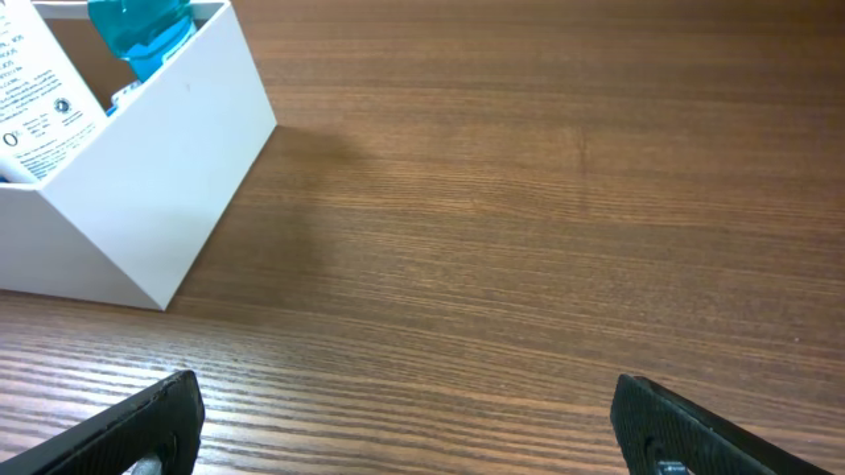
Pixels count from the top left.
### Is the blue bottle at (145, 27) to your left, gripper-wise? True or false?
True.

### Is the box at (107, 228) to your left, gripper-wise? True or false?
True.

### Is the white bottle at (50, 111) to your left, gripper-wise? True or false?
True.

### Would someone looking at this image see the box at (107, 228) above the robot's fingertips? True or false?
True.

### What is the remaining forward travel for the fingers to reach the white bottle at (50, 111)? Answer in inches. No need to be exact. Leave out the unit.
5

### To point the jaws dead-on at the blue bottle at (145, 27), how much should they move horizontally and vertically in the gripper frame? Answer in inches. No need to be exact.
left: 6, then up: 3

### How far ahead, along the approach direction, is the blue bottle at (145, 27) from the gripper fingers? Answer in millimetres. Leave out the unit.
198

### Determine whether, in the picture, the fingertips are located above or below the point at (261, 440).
Above.

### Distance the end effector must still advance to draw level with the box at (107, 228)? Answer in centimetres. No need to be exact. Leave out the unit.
12

